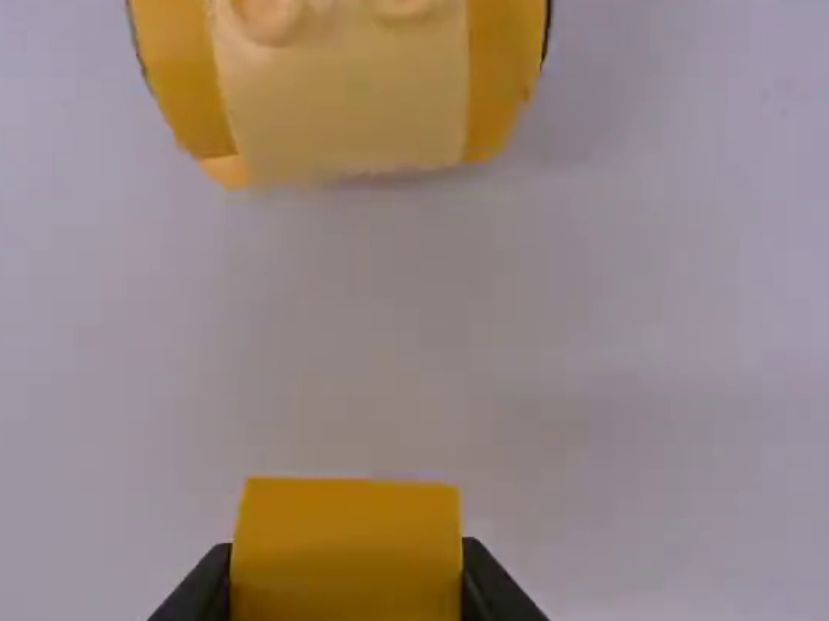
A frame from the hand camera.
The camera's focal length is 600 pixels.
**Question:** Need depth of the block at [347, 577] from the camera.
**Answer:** 8 centimetres

